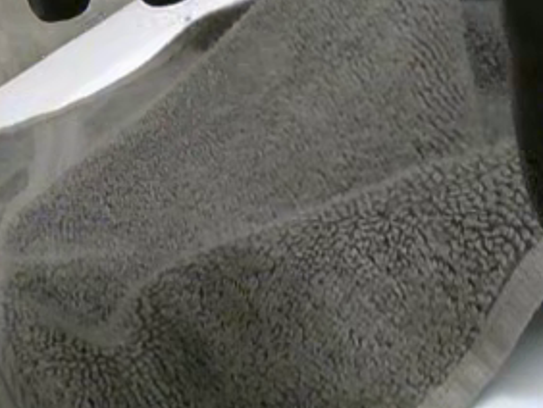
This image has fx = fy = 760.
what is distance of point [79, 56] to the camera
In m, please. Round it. That's 0.63 m.
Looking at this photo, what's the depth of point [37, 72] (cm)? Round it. About 65 cm from the camera.
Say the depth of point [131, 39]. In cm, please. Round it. 61 cm from the camera.
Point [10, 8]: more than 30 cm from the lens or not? Yes
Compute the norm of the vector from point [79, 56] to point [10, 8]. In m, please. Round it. Roughly 0.10 m in a straight line.
